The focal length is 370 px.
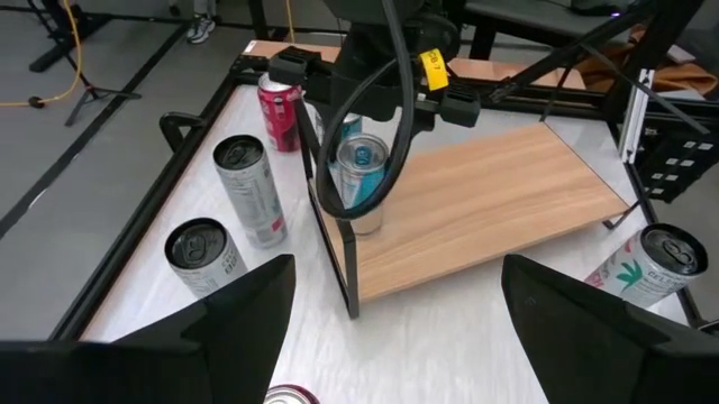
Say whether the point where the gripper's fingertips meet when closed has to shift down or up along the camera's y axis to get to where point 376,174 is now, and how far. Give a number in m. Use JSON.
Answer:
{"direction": "up", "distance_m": 0.050}

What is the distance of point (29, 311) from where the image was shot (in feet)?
4.479

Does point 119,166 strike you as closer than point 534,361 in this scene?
No

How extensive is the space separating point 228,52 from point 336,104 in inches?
101.32

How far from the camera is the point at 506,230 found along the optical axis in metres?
0.467

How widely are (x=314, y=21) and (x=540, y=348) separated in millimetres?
2780

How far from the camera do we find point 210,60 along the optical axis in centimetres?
244.5

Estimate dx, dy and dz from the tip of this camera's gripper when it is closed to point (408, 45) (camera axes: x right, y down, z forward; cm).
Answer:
(2.6, -14.4, 17.4)

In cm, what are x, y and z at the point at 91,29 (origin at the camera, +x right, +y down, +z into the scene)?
(-200.9, -130.2, 266.3)

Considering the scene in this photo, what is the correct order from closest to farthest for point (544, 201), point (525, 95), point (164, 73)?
point (544, 201) → point (525, 95) → point (164, 73)

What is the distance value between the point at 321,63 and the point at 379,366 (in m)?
0.327

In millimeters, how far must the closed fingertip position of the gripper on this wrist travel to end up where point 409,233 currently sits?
355

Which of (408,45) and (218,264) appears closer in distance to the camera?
(408,45)

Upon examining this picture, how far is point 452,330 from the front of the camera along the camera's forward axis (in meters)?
0.438

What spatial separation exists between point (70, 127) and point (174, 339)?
2557 mm

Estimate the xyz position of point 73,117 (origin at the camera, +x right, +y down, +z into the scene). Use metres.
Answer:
(-1.634, -0.498, 2.031)

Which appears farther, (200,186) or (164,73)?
(164,73)

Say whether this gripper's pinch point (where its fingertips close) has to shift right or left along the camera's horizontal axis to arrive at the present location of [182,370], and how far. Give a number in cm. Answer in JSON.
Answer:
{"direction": "left", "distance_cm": 3.6}

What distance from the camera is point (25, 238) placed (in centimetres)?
156.1

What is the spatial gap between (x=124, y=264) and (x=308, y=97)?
1.186 feet

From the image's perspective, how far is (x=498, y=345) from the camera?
428 mm

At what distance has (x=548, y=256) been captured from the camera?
504 mm

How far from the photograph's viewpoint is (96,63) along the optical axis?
7.879 feet

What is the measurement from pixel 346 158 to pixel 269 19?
2.448 metres

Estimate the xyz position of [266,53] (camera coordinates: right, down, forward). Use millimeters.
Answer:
(-213, -337, 803)

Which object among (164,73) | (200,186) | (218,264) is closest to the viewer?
(218,264)

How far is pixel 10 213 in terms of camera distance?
64.56 inches
